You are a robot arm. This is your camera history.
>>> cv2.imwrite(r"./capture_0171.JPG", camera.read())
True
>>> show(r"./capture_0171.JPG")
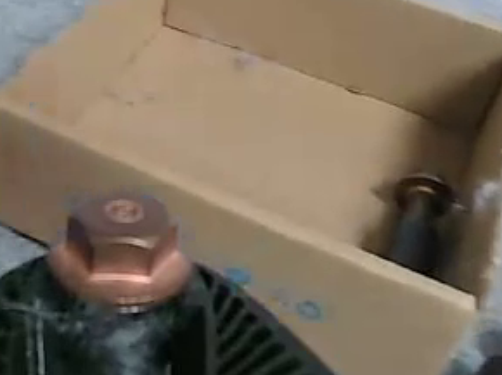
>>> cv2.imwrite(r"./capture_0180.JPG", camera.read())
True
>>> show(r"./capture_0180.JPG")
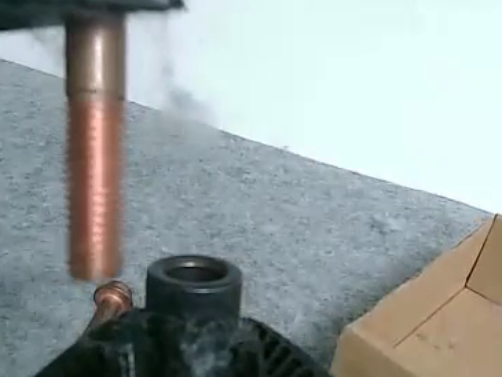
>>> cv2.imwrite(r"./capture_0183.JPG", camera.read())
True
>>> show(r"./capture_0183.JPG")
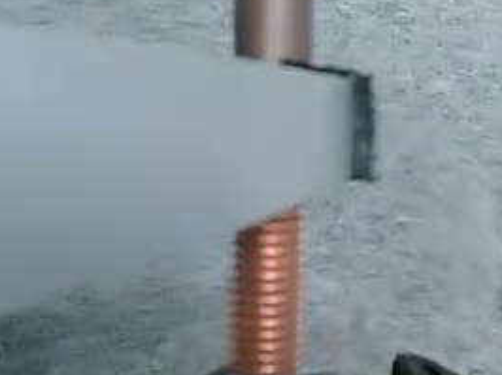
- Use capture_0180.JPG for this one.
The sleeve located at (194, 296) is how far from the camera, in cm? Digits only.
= 10.7
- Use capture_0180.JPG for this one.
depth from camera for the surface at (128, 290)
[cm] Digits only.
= 31.6
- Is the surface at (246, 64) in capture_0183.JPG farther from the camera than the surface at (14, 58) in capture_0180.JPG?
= no
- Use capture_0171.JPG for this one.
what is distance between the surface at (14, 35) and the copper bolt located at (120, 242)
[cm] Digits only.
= 26.7
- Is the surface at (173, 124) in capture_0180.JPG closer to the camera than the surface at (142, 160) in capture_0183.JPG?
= no
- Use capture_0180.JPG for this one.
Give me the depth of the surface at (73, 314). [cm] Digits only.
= 30.9
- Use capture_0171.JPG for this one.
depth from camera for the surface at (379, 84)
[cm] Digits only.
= 34.7
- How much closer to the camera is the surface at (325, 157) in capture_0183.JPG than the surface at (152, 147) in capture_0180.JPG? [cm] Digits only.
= 39.3
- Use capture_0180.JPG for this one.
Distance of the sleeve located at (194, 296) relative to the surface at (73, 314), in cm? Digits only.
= 22.2
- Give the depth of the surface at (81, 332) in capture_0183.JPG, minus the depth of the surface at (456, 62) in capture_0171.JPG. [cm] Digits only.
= -5.5
